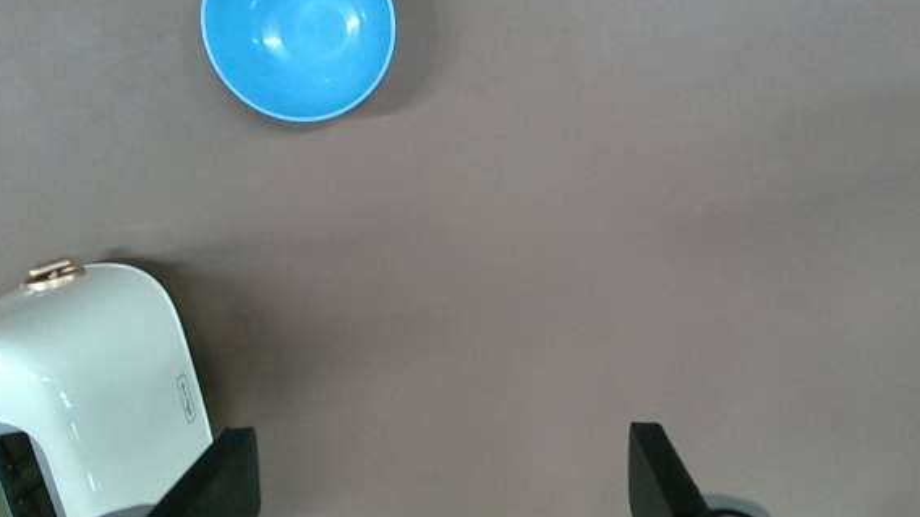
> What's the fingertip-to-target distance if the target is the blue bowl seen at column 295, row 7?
39.2 centimetres.
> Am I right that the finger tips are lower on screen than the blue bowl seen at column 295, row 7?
Yes.
